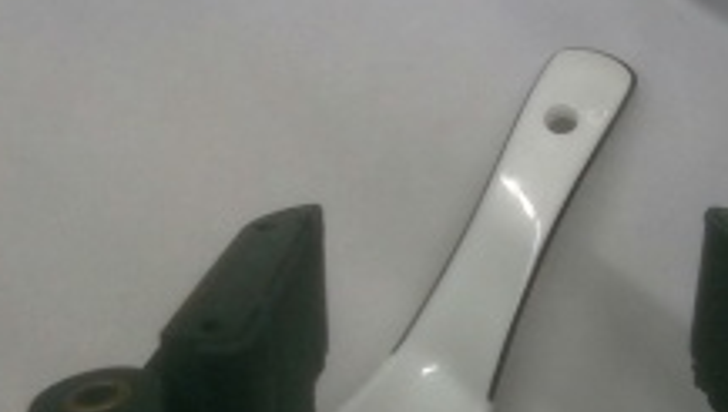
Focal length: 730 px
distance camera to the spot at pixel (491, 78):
14.7 centimeters
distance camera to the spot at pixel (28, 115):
17.6 centimeters
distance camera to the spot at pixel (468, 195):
14.1 centimeters
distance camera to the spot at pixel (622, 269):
12.9 centimeters
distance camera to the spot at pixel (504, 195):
13.5 centimeters
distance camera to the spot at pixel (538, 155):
13.6 centimeters
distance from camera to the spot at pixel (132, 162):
16.4 centimeters
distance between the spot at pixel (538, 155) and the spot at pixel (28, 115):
11.7 centimeters
